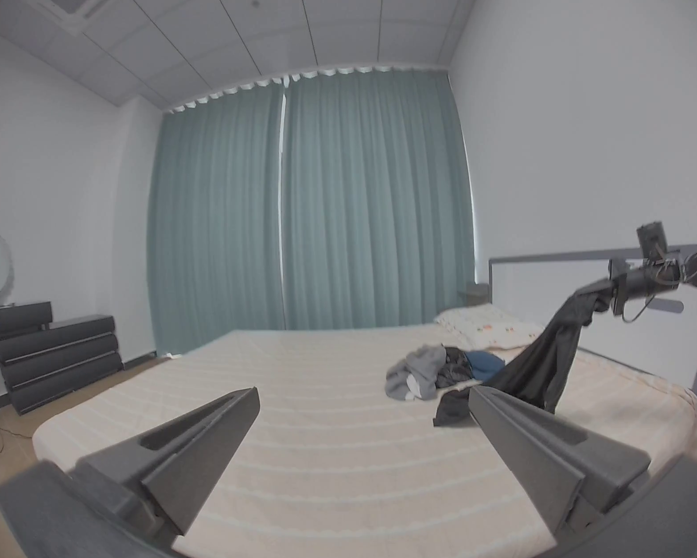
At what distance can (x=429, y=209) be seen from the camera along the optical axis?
1.87m

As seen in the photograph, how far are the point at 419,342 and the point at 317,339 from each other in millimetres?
615

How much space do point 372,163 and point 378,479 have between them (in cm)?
207.8

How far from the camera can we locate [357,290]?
6.325 feet

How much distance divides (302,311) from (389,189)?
129.0cm

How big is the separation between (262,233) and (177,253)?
99.9 centimetres

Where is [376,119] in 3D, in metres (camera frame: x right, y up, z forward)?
(0.248, 1.479, 1.860)

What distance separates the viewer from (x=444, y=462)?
0.38m

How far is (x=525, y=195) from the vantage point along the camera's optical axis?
42.61 inches

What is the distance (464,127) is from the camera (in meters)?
1.73

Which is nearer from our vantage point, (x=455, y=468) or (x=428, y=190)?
(x=455, y=468)

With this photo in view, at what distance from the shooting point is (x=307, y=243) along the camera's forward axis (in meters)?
1.94

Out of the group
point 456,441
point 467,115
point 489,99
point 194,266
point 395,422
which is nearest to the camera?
point 456,441

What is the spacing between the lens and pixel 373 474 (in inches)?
15.00

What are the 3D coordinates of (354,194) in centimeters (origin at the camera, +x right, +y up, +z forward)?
(4.5, 71.8, 189.8)

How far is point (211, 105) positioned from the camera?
1.97 m

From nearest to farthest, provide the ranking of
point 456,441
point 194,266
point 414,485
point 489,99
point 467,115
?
point 414,485 < point 456,441 < point 489,99 < point 467,115 < point 194,266

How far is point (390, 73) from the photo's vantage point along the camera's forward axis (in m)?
1.83

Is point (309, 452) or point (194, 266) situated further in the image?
point (194, 266)

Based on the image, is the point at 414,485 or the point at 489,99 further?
the point at 489,99

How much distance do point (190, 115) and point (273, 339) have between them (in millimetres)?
2684

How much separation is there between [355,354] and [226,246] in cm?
160.6

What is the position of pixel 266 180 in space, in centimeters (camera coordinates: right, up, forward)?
(-75.7, 89.0, 194.4)
